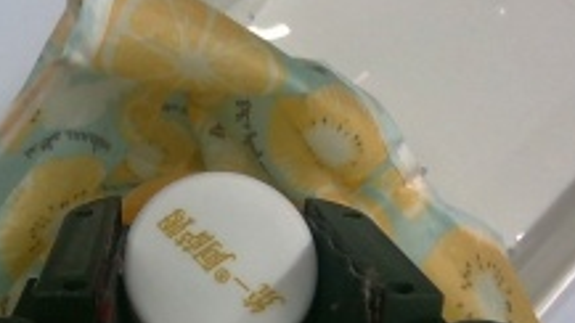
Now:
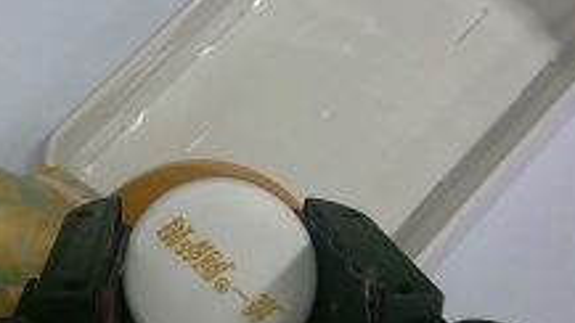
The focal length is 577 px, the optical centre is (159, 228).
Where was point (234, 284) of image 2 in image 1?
moved
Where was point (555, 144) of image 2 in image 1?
out of view
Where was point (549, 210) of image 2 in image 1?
out of view
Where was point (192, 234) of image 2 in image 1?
moved
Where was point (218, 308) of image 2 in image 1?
moved
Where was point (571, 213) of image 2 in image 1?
out of view
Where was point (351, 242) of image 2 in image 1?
on the gripper
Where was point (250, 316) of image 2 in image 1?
moved
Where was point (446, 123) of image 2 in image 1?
out of view
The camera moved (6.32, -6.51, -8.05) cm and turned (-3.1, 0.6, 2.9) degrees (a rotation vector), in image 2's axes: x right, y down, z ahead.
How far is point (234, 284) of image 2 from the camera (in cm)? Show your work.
In image 1: it moved, so can't triangulate
Depth ≈ 9.5 cm
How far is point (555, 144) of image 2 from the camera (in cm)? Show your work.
In image 1: out of view, so can't triangulate
Depth ≈ 37.5 cm
